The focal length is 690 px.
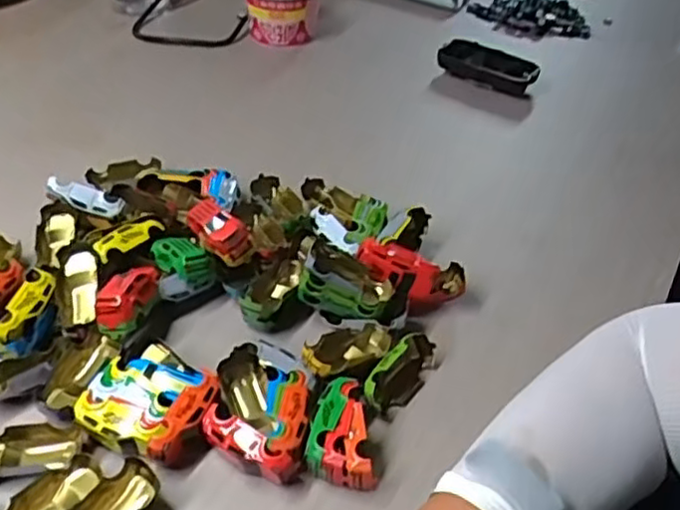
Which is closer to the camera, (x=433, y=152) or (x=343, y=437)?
(x=343, y=437)

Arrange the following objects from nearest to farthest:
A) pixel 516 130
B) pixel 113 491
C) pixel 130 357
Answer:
pixel 113 491 < pixel 130 357 < pixel 516 130

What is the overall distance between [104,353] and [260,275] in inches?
4.98

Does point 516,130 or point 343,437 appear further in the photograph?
point 516,130

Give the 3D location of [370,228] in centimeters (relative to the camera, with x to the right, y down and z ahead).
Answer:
(2.4, -2.1, 55.0)

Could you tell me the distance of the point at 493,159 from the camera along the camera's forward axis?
0.779m

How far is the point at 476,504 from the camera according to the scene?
32.3 centimetres

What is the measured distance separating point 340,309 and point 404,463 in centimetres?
11.9

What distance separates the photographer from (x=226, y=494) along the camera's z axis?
0.413m

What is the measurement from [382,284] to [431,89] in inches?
12.61

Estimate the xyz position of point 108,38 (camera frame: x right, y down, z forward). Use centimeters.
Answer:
(-27.8, -26.0, 83.2)

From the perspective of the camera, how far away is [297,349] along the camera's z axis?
1.662 ft

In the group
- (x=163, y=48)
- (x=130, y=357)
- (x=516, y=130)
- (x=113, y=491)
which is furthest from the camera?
(x=163, y=48)

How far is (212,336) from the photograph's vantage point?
1.654 feet

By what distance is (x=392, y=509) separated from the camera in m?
0.405

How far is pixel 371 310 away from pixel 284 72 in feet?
1.369

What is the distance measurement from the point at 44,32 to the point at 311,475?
678mm

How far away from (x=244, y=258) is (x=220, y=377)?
0.105m

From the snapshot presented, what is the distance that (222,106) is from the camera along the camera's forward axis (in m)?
0.859

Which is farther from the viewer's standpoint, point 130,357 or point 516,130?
point 516,130

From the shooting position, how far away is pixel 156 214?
59.1 centimetres

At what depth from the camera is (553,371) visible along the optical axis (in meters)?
0.393

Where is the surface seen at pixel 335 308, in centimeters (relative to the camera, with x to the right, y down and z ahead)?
(-0.4, 3.8, 49.4)
